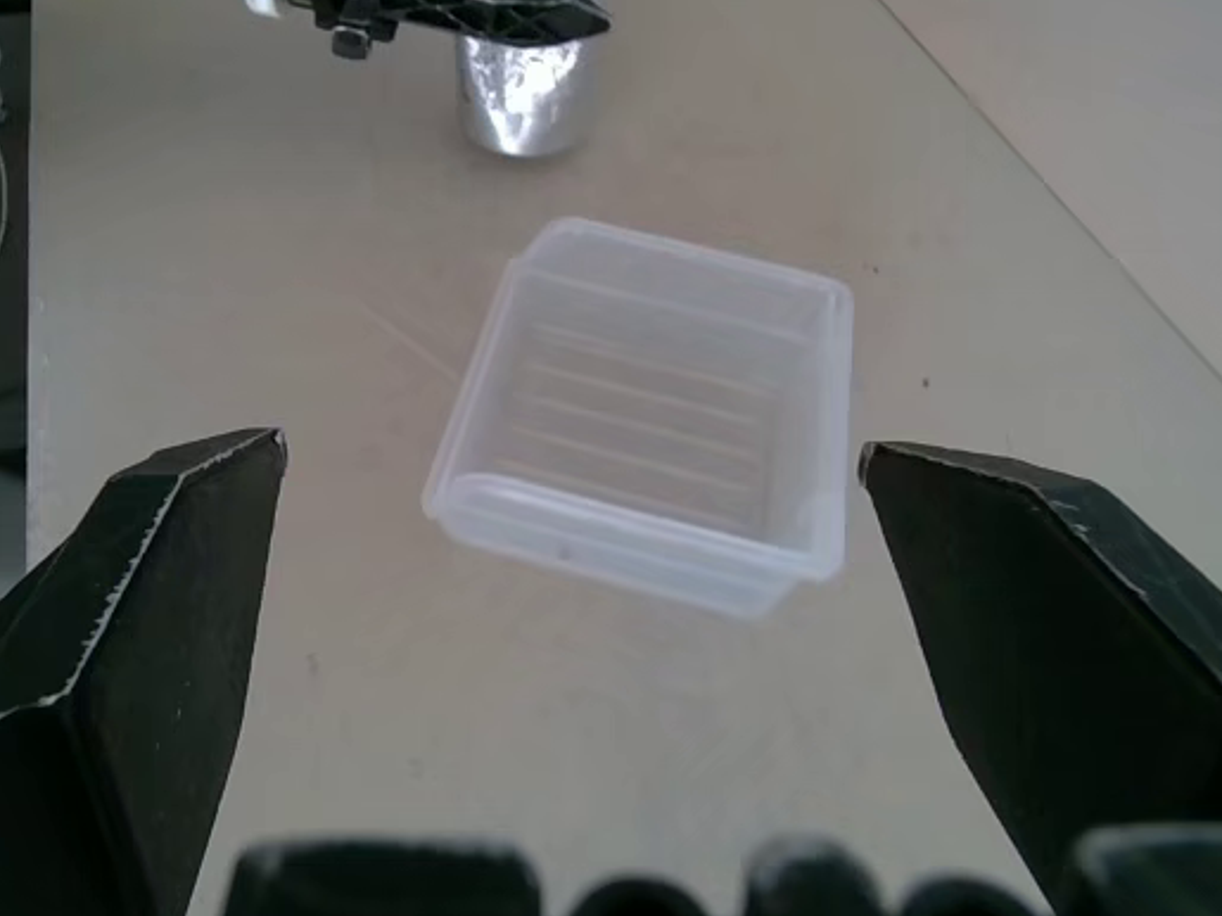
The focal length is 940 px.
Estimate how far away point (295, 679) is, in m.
0.241
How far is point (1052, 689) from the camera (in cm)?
7.3
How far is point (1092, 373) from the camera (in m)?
0.324
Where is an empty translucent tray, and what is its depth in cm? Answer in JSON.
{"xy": [653, 409], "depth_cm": 30.2}
